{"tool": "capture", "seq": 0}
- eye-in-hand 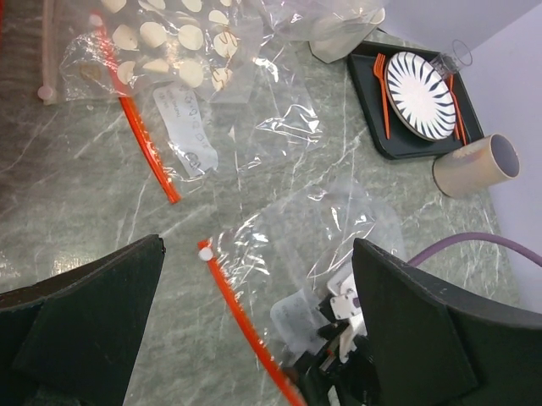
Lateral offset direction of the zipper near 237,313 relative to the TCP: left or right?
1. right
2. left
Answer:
2.
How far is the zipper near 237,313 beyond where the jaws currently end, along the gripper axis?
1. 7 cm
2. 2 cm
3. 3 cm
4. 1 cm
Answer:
1.
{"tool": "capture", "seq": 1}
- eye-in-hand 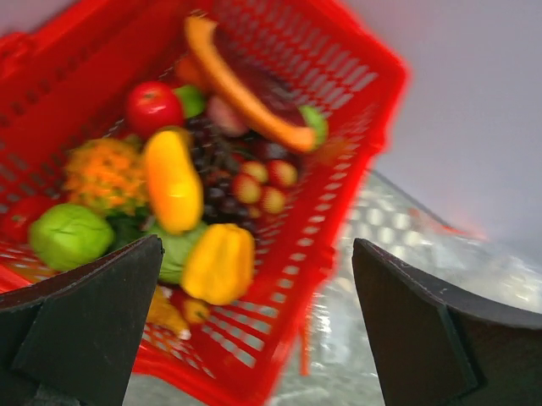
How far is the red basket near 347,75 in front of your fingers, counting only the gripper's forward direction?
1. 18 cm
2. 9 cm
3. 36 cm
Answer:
3.
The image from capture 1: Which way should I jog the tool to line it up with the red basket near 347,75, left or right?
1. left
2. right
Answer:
2.
